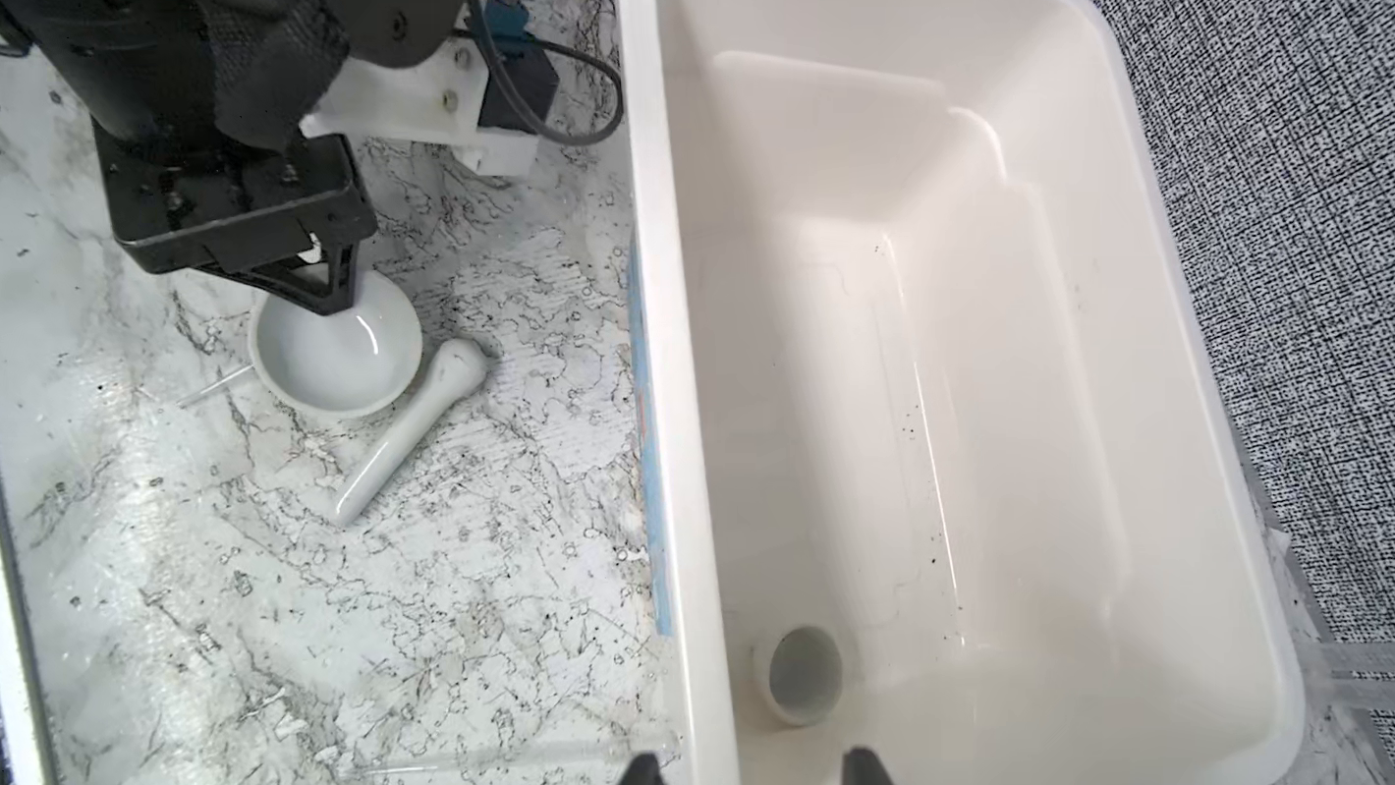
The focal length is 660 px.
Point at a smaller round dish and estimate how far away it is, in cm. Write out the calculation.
Pixel: (802, 674)
Edges: (785, 630), (818, 722)
Size in pixels = sqrt((818 - 785)**2 + (722 - 630)**2) = 98 px
Real size ~ 4.5 cm
Depth = focal length * real size / size in pixels = 660 * 4.5 / 98 = 30.3 cm
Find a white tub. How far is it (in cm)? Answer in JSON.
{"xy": [915, 358], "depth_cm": 44.2}
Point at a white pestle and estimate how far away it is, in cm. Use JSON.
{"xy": [409, 433], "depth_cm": 32.1}
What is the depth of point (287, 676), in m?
0.286
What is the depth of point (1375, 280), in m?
0.461
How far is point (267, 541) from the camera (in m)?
0.297
